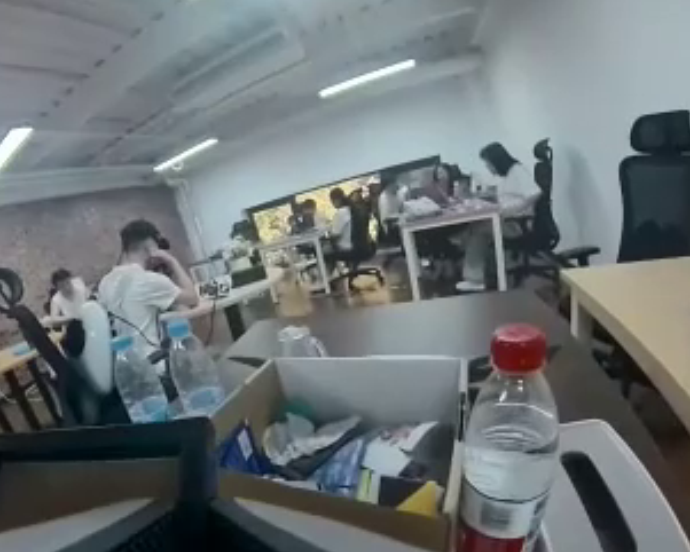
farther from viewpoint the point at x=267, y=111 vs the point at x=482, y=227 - the point at x=267, y=111
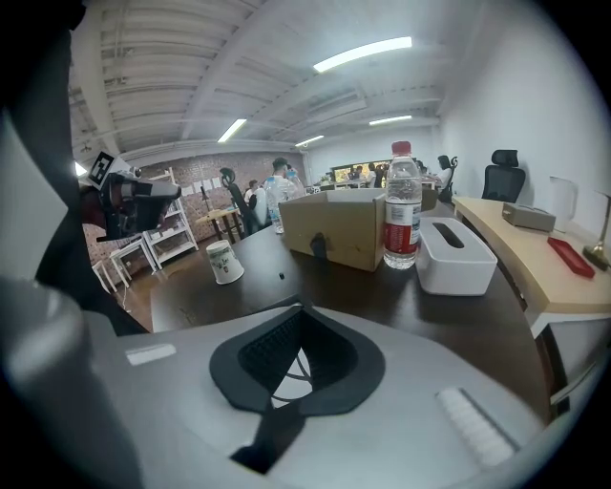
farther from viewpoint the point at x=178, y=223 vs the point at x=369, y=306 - the point at x=178, y=223
